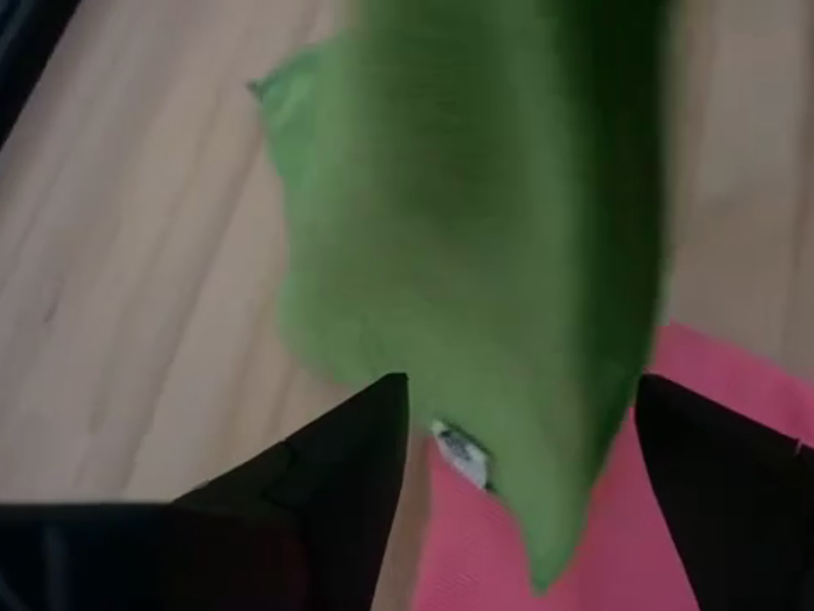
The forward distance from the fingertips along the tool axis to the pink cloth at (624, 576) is 5.8 cm.
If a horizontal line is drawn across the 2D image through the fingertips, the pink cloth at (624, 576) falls below it.
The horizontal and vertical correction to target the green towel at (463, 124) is 1.8 cm left and 5.1 cm up.
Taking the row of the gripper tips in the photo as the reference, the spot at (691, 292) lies above it.
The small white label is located 11.3 cm from the end effector's fingertips.
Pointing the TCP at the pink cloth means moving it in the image down.
